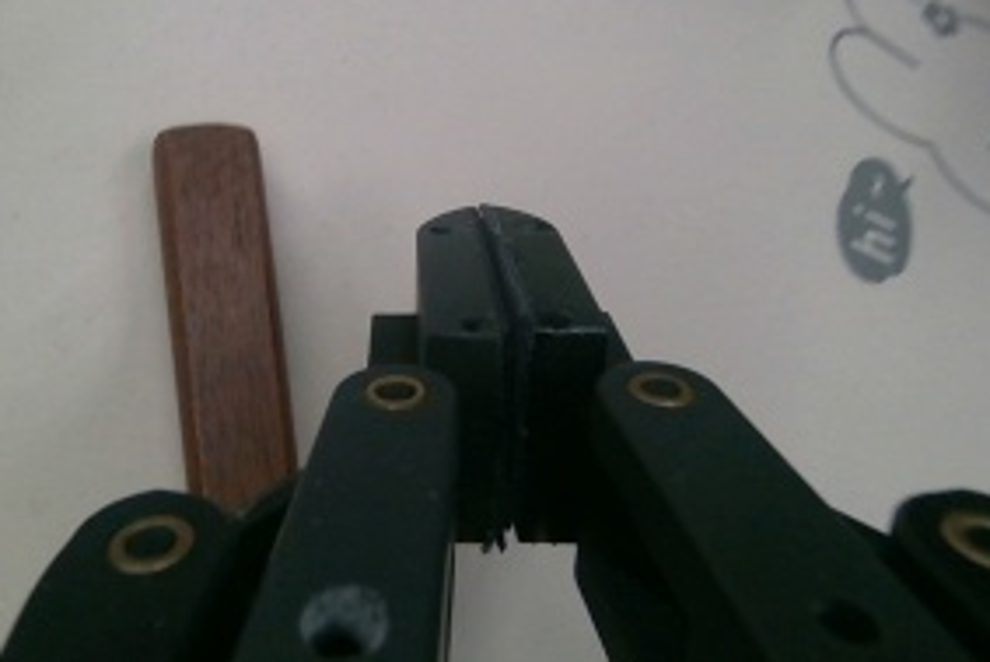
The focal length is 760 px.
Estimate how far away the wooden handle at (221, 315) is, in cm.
10.5
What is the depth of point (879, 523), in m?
0.136
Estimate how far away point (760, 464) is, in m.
0.062
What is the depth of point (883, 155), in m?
0.170
